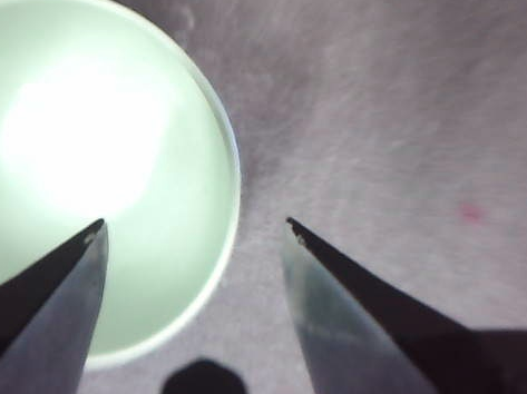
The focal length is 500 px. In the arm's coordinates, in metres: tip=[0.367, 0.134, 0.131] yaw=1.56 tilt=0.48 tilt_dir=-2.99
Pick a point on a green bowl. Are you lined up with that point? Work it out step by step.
Green bowl: at (42, 114)
Where the gripper would land: (207, 217)
Offset right in the image ≈ -0.077 m
Offset up in the image ≈ 0.044 m
Image right, in the arm's axes = (cos(yaw), sin(yaw)) = (cos(1.56), sin(1.56)) = (0.011, 1.000)
Image up, in the arm's axes = (-sin(yaw), cos(yaw)) = (-1.000, 0.011)
Move = offset right × image right + offset up × image up = -0.077 × (0.011, 1.000) + 0.044 × (-1.000, 0.011) = (-0.045, -0.077) m
Target = tip + move = (0.367, 0.134) + (-0.045, -0.077) = (0.322, 0.057) m
Distance to move = √((-0.045)² + (-0.077)²) = 0.089 m
Lined up (within 0.02 m)? 0.089 ≥ 0.02, so no
